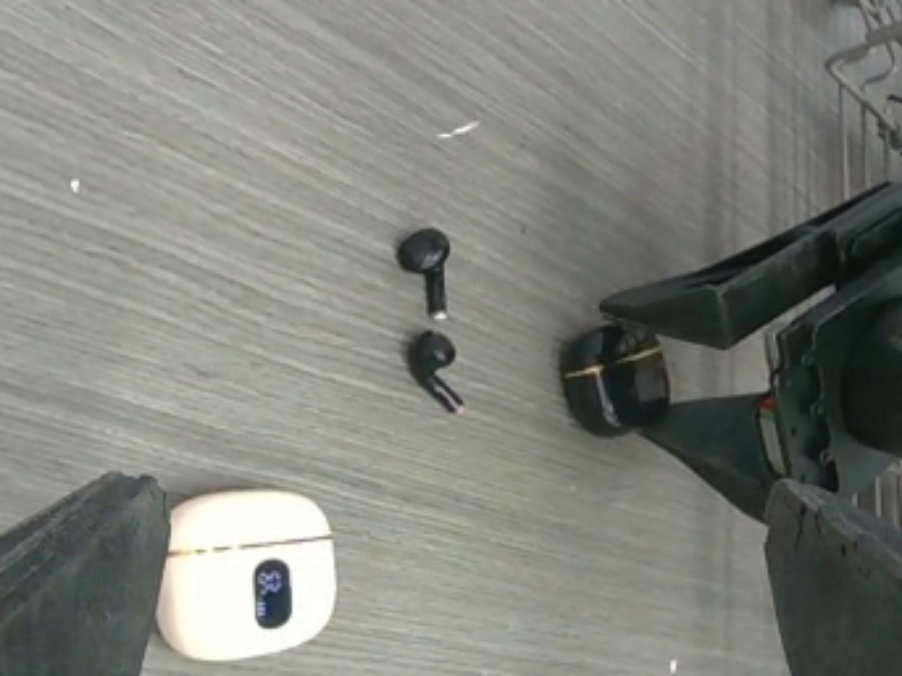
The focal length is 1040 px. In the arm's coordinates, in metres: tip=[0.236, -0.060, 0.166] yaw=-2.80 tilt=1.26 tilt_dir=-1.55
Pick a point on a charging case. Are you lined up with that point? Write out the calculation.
Charging case: at (251, 564)
Where the gripper would land if lowered straight down: (27, 554)
Error right in the picture ≈ 0.050 m
Error up in the picture ≈ -0.002 m
Picture right, in the arm's axes = (cos(yaw), sin(yaw)) = (cos(-2.80), sin(-2.80)) = (-0.942, -0.335)
Picture up, in the arm's axes = (-sin(yaw), cos(yaw)) = (0.335, -0.942)
Move = error right * picture right + error up * picture up = 0.050 * (-0.942, -0.335) + (-0.002) * (0.335, -0.942) = (-0.048, -0.015) m
Target = tip + move = (0.236, -0.060) + (-0.048, -0.015) = (0.188, -0.075) m
Distance to move = sqrt((-0.048)^2 + (-0.015)^2) = 0.050 m
Lined up (within 0.02 m)? 0.050 >= 0.02, so no
